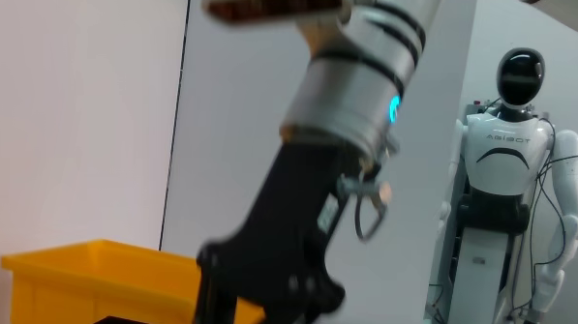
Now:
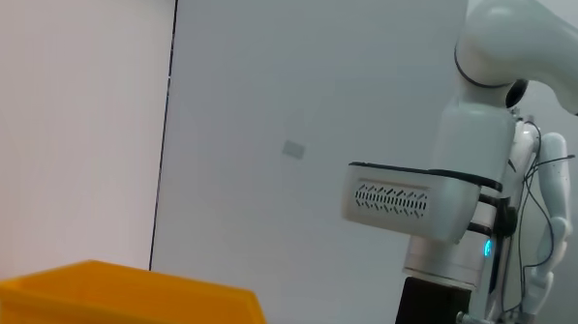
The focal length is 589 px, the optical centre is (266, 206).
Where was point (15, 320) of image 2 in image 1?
[26, 292]
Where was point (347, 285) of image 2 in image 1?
[352, 273]
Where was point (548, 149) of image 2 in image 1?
[562, 146]
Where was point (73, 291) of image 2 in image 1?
[83, 268]
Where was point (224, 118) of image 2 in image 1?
[234, 106]
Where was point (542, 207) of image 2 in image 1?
[555, 205]
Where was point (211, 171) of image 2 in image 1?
[221, 158]
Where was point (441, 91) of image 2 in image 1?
[449, 82]
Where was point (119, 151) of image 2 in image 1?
[131, 135]
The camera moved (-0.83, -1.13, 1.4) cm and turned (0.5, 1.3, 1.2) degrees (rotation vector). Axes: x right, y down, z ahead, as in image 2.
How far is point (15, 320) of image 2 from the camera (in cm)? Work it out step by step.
In image 1: (26, 292)
Lens distortion: small
Without the rotation = (26, 292) rotated by (-0.5, -1.3, -1.2) degrees = (12, 303)
Shift in y = 303 - 320 = -17 px
Pixels from centre = 303 - 206 = 97 px
Depth = (focal length * move down - pixels from centre * move ahead) / shift = (589 * (-1.13) - 97 * 1.4) / (-17) = (-665.57 - 135.8) / (-17) = -801.37 / (-17) = 47.1 cm
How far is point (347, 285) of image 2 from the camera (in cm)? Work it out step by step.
In image 1: (352, 273)
Lens distortion: small
Without the rotation = (352, 273) rotated by (-0.5, -1.3, -1.2) degrees = (340, 276)
Shift in y = 276 - 285 = -9 px, too small to triangulate
Estimated depth: about 82.9 cm
